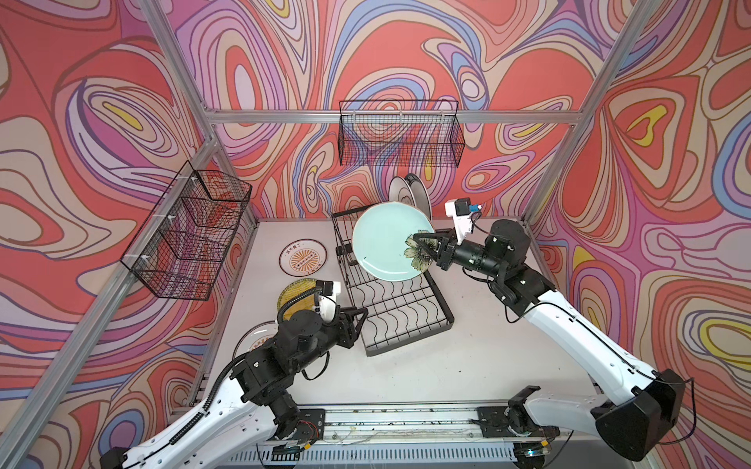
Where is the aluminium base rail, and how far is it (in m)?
(424, 436), 0.744 m
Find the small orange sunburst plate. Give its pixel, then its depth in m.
(300, 257), 1.098 m
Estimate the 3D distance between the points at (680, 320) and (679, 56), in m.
0.584
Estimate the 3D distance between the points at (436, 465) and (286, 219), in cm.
102.6
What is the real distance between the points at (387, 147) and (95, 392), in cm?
98.8
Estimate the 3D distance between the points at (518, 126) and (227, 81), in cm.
92.9
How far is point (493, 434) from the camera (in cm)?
73.4
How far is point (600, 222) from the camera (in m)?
0.857
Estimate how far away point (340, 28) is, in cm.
76.3
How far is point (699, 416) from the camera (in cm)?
60.2
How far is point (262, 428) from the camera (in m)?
0.602
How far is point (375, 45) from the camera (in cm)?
79.0
